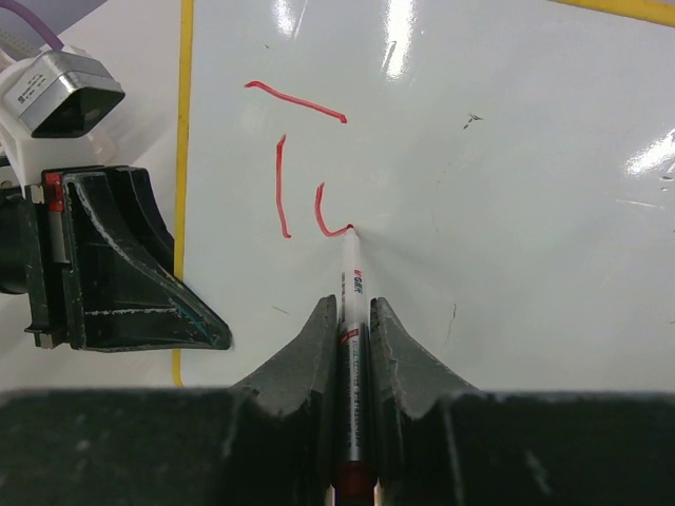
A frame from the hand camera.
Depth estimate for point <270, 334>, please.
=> I'd say 25.8 centimetres.
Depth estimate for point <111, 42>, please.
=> I'd say 54.2 centimetres.
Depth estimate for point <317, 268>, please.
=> I'd say 22.8 centimetres.
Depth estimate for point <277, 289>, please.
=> I'd say 24.4 centimetres.
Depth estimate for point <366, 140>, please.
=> I'd say 19.4 centimetres.
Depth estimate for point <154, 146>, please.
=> I'd say 46.1 centimetres.
